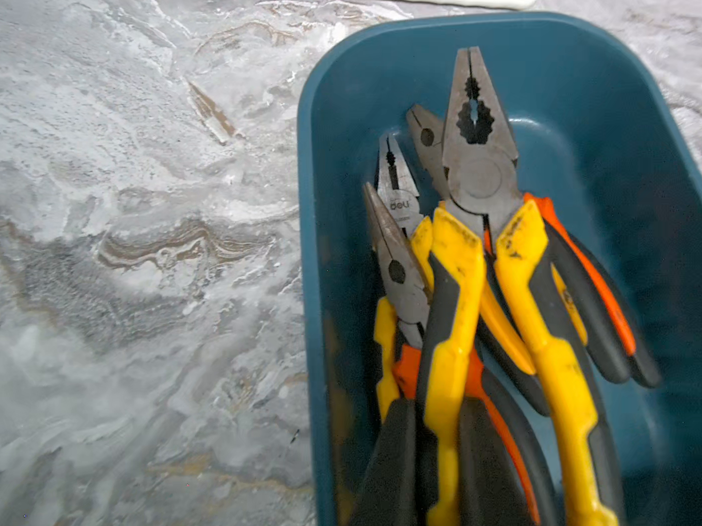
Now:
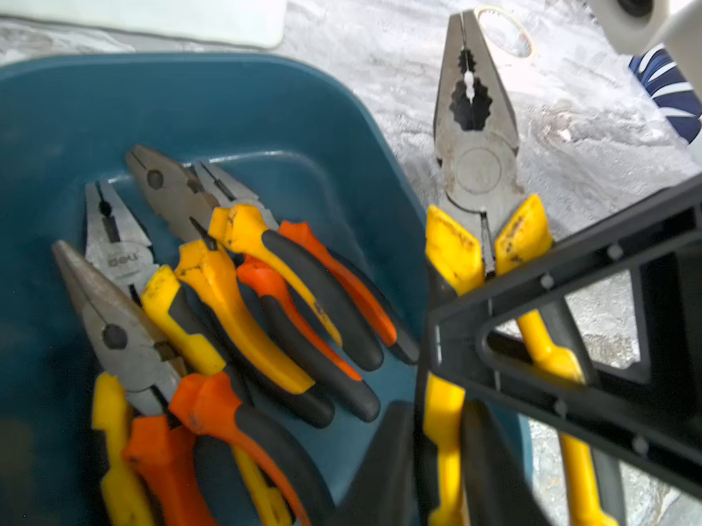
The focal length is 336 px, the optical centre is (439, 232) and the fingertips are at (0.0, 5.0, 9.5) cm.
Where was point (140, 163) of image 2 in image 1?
[417, 121]
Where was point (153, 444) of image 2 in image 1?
[414, 372]
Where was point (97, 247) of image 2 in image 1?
[384, 191]
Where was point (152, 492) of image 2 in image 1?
[407, 410]
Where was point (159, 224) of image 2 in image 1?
[425, 178]
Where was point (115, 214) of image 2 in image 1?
[396, 164]
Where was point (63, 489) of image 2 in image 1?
[356, 380]
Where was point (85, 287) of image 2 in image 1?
[381, 224]
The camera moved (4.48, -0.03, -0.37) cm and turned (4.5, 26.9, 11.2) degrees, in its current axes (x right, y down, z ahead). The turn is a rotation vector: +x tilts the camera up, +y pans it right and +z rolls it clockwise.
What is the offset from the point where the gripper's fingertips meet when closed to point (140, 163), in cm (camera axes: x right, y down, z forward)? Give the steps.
Match in image 1: (417, 121)
Lens distortion: small
Without the rotation = (417, 121) rotated by (-4.5, -26.9, -11.2) degrees = (220, 158)
Disparity in x = 220 − 140 = 80 px
Pixels from centre = 220 − 439 = -219 px
Depth = (focal length × move right − pixels from centre × move ahead) ÷ disparity = (336 × 4.48 − (-219) × (-0.37)) ÷ 80 = (1505.28 − 81.03) ÷ 80 = 1424.25 ÷ 80 = 17.8 cm
Right of the camera ≈ -15.8 cm
Down from the camera ≈ -3.5 cm
Offset = (right, down, depth) − fingertips = (-15.8, -3.5, 17.8) − (0.0, 5.0, 9.5) = (-15.8, -8.5, 8.3) cm
Between the fingers? no
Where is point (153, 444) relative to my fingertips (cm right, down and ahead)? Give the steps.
Match in image 1: (414, 372)
Lens distortion: small
Without the rotation = (414, 372) rotated by (-4.5, -26.9, -11.2) degrees = (271, 447)
Disparity in x = 271 − 153 = 118 px
Pixels from centre = 271 − 439 = -168 px
Depth = (focal length × move right − pixels from centre × move ahead) ÷ disparity = (336 × 4.48 − (-168) × (-0.37)) ÷ 118 = (1505.28 − 62.16) ÷ 118 = 1443.12 ÷ 118 = 12.2 cm
Right of the camera ≈ -10.4 cm
Down from the camera ≈ 7.2 cm
Offset = (right, down, depth) − fingertips = (-10.4, 7.2, 12.2) − (0.0, 5.0, 9.5) = (-10.4, 2.2, 2.7) cm
Between the fingers? no
